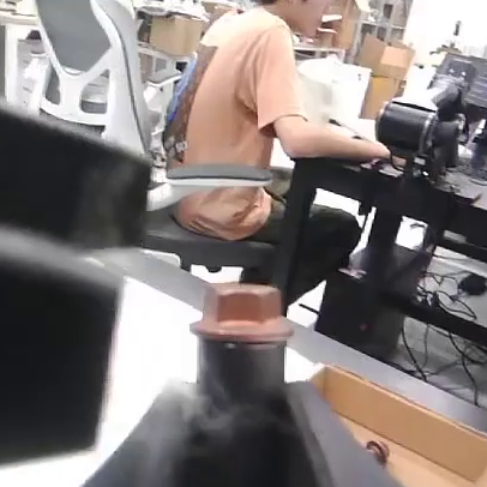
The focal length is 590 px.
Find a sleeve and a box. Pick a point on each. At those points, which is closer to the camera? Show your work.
Sleeve: pixel (275, 83), depth ≈ 144.7 cm
Box: pixel (450, 464), depth ≈ 46.2 cm
Depths: 46.2 < 144.7
Closer: box
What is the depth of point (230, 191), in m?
1.565
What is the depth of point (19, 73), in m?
3.180
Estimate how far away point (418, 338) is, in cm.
210.5
